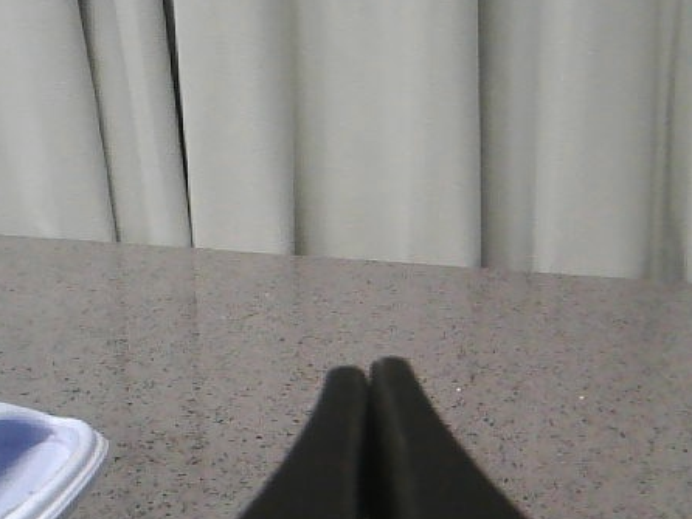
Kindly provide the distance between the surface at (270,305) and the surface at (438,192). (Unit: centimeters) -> Approx. 17.1 cm
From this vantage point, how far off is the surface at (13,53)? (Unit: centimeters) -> Approx. 68.0 cm
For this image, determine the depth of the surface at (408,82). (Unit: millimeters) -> Approx. 609 mm
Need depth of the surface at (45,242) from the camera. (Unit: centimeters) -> Approx. 71.5 cm
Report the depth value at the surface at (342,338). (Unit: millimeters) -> Approx. 529 mm
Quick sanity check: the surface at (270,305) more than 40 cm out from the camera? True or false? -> True
